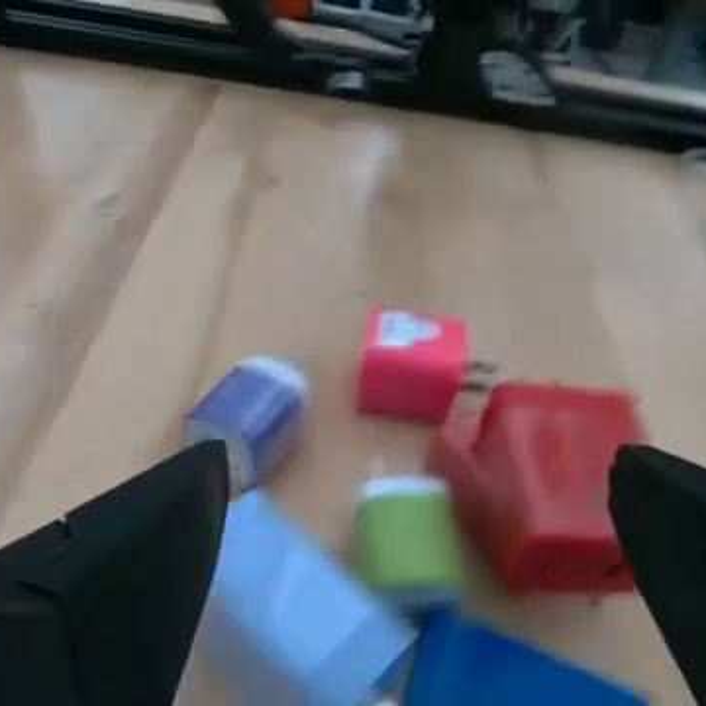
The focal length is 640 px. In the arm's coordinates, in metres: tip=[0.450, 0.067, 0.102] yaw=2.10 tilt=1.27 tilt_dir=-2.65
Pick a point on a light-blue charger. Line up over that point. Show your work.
Light-blue charger: at (302, 618)
Spot straight below the gripper: (368, 630)
Gap right in the picture ~ -0.015 m
Gap up in the picture ~ 0.002 m
Picture right, in the arm's axes = (cos(yaw), sin(yaw)) = (cos(2.10), sin(2.10)) = (-0.505, 0.863)
Picture up, in the arm's axes = (-sin(yaw), cos(yaw)) = (-0.863, -0.505)
Move = gap right * picture right + gap up * picture up = -0.015 * (-0.505, 0.863) + 0.002 * (-0.863, -0.505) = (0.006, -0.014) m
New position = tip + move = (0.450, 0.067) + (0.006, -0.014) = (0.456, 0.053) m
Length of the move = sqrt(0.006**2 + (-0.014)**2) = 0.015 m
Lined up already (within 0.02 m)? 0.015 < 0.02, so yes
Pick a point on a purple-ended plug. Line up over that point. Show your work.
Purple-ended plug: at (248, 416)
Spot straight below the gripper: (368, 630)
Gap right in the picture ~ -0.038 m
Gap up in the picture ~ 0.076 m
Picture right, in the arm's axes = (cos(yaw), sin(yaw)) = (cos(2.10), sin(2.10)) = (-0.505, 0.863)
Picture up, in the arm's axes = (-sin(yaw), cos(yaw)) = (-0.863, -0.505)
Move = gap right * picture right + gap up * picture up = -0.038 * (-0.505, 0.863) + 0.076 * (-0.863, -0.505) = (-0.046, -0.071) m
New position = tip + move = (0.450, 0.067) + (-0.046, -0.071) = (0.404, -0.004) m
Length of the move = sqrt((-0.046)**2 + (-0.071)**2) = 0.085 m
Lined up already (within 0.02 m)? 0.085 >= 0.02, so no
